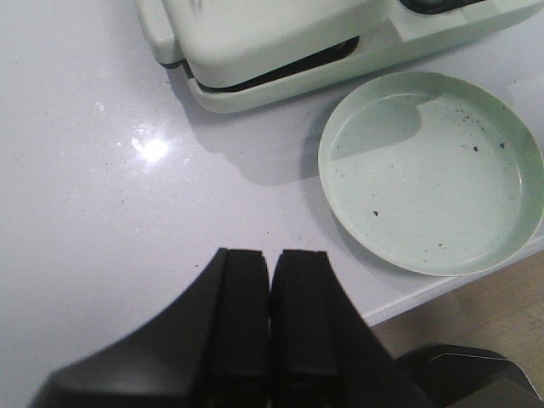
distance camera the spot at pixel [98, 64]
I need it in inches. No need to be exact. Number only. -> 16
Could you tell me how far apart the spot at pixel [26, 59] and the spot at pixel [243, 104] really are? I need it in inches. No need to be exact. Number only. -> 9
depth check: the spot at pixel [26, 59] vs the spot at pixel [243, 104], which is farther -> spot at pixel [26, 59]
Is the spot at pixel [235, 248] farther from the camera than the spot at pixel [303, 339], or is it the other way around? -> spot at pixel [235, 248]
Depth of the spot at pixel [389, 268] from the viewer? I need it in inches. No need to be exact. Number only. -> 13
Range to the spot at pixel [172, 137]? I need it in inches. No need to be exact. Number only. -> 15
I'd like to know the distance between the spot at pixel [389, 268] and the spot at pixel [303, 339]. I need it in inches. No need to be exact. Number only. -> 11
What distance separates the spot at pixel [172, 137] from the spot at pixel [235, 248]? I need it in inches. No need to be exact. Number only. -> 5
